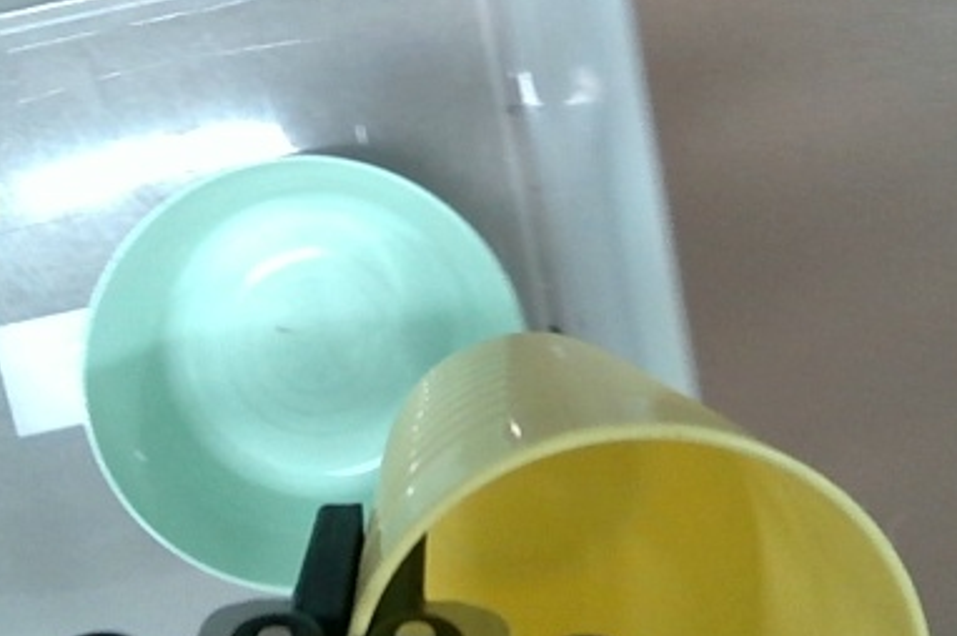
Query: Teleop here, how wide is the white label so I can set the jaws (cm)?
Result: 2.5 cm
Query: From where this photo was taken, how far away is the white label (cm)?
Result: 30.3 cm
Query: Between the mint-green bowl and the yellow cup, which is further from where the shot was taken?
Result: the mint-green bowl
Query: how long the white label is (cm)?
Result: 3.6 cm
